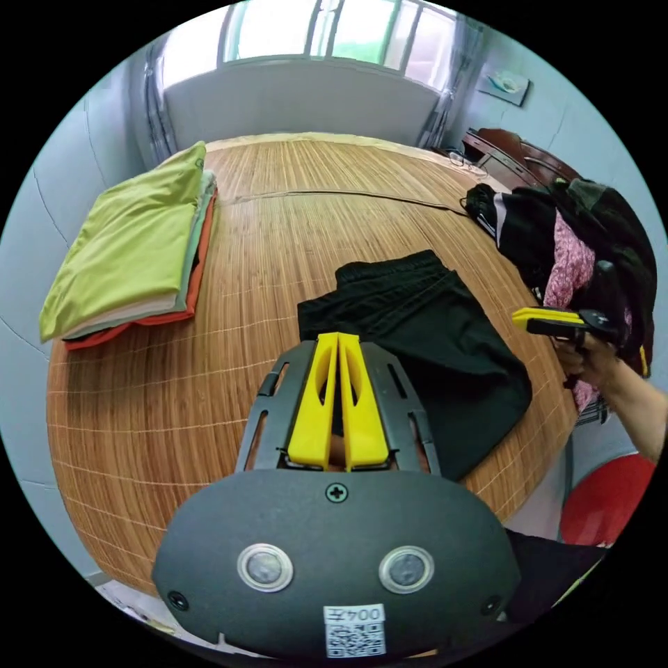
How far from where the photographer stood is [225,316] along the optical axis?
24.1 centimetres

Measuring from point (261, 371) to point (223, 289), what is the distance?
14.2cm

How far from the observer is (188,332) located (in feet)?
0.732

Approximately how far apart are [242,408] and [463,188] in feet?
3.860

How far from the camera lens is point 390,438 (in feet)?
0.218

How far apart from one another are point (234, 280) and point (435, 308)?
0.313 meters

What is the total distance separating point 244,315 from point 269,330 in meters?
0.043

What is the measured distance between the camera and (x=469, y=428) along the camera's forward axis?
0.715 ft

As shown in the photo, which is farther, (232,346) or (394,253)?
(394,253)

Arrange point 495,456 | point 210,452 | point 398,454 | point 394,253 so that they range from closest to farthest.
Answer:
1. point 398,454
2. point 210,452
3. point 495,456
4. point 394,253

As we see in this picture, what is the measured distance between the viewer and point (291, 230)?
31.9 cm

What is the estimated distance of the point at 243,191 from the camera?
367 millimetres

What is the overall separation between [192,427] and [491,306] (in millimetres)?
550

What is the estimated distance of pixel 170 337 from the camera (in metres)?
0.215

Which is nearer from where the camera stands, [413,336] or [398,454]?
[398,454]

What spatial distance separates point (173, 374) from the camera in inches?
7.82

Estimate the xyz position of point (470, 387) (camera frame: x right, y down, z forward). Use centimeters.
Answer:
(19.1, 6.6, 24.1)

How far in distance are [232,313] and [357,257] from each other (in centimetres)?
21.7

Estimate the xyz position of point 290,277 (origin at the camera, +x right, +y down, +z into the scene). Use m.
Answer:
(-0.070, -0.094, 0.278)

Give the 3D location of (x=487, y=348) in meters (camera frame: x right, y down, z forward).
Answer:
(0.259, 0.013, 0.281)

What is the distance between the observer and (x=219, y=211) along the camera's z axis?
1.069 feet

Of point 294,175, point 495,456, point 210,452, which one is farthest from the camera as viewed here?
point 294,175

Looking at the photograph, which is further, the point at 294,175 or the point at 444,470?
the point at 294,175
